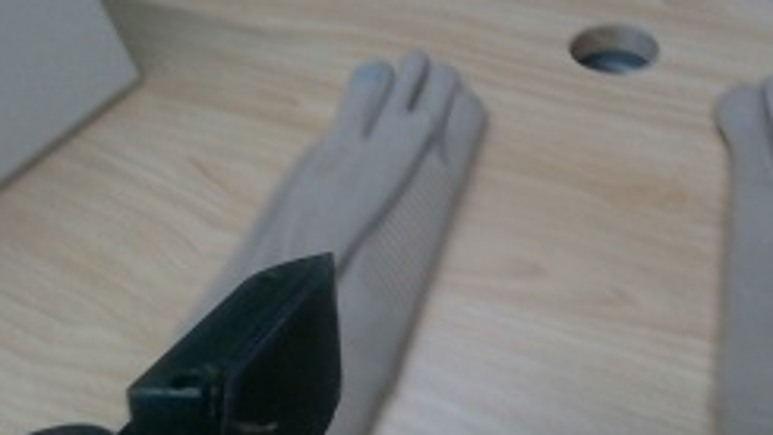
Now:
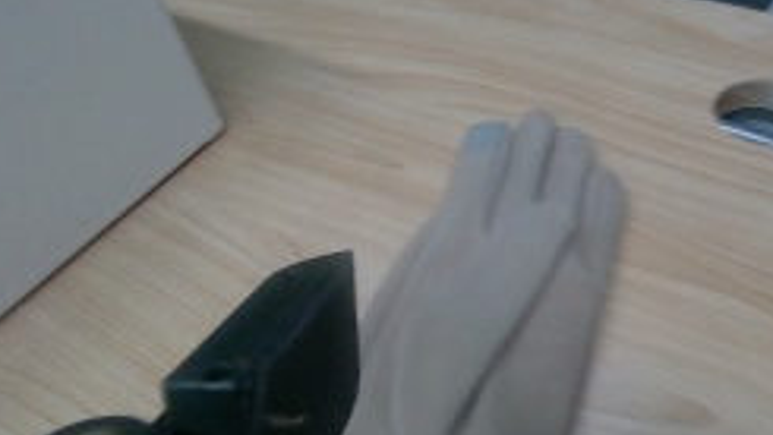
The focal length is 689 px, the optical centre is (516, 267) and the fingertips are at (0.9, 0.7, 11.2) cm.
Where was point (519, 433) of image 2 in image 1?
[381, 284]
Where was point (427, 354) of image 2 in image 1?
[307, 232]
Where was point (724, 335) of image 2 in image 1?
[560, 214]
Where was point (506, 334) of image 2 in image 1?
[375, 215]
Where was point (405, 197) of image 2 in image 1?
[299, 125]
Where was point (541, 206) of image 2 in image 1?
[410, 120]
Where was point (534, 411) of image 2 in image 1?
[396, 269]
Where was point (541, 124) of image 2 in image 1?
[417, 61]
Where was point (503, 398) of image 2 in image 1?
[370, 261]
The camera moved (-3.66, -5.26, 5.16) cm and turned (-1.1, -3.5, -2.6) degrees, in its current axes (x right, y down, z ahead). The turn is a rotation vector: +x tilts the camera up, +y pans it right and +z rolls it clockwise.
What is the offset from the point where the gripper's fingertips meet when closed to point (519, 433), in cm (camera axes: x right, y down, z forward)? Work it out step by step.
Same point in image 1: (381, 284)
Lens distortion: small
Without the rotation = (381, 284) rotated by (1.1, 3.5, 2.6) degrees = (424, 266)
Parallax in y = 266 - 433 = -167 px
Pixels from centre = 266 - 267 = -1 px
Depth = (focal length * move down - pixels from centre * move ahead) / parallax = (689 * (-5.26) - (-1) * 5.16) / (-167) = (-3624.14 - (-5.16)) / (-167) = -3618.98 / (-167) = 21.7 cm
Right of the camera = (x - centre x) * depth / focal length = (519 - 516) * 21.7 / 689 = 0.1 cm
Down from the camera = (y - centre y) * depth / focal length = (433 - 267) * 21.7 / 689 = 5.2 cm
From the fingertips = (right, down, depth) - fingertips = (0.1, 5.2, 21.7) - (0.9, 0.7, 11.2) = (-0.8, 4.5, 10.5) cm
Would the fingertips close on that exact spot? no
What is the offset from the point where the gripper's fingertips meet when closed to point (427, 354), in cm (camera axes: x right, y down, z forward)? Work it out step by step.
Same point in image 1: (307, 232)
Lens distortion: small
Without the rotation = (307, 232) rotated by (1.1, 3.5, 2.6) degrees = (354, 211)
Parallax in y = 211 - 354 = -143 px
Pixels from centre = 211 - 267 = -56 px
Depth = (focal length * move down - pixels from centre * move ahead) / parallax = (689 * (-5.26) - (-56) * 5.16) / (-143) = (-3624.14 - (-288.96)) / (-143) = -3335.18 / (-143) = 23.3 cm
Right of the camera = (x - centre x) * depth / focal length = (427 - 516) * 23.3 / 689 = -3.0 cm
Down from the camera = (y - centre y) * depth / focal length = (354 - 267) * 23.3 / 689 = 2.9 cm
From the fingertips = (right, down, depth) - fingertips = (-3.0, 2.9, 23.3) - (0.9, 0.7, 11.2) = (-3.9, 2.2, 12.1) cm
Would the fingertips close on that exact spot? no
